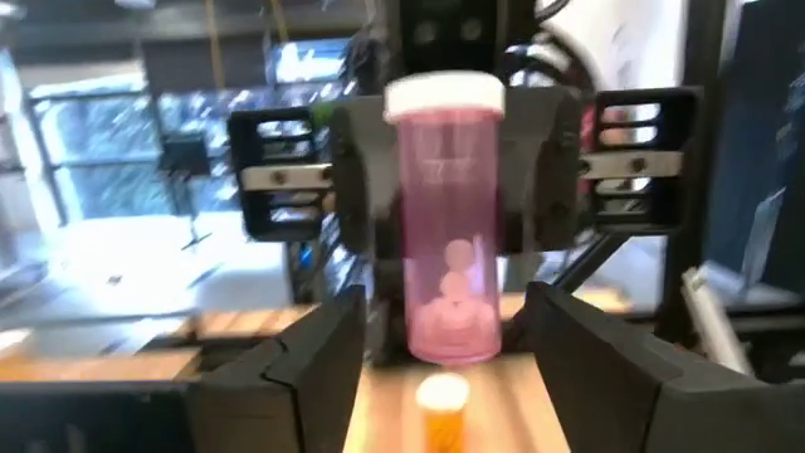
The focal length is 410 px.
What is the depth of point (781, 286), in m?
2.338
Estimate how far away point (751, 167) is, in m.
2.488
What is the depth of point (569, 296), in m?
0.096
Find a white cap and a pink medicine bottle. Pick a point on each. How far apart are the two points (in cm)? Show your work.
White cap: at (443, 391), depth ≈ 38.5 cm
Pink medicine bottle: at (445, 107), depth ≈ 8.6 cm
Difference in the image plane ≈ 18.1 cm
Depth difference = 38.5 − 8.6 = 29.9 cm
Distance = √(difference in the image plane² + depth difference²) = √(18.1² + 29.9²) = 35.0 cm
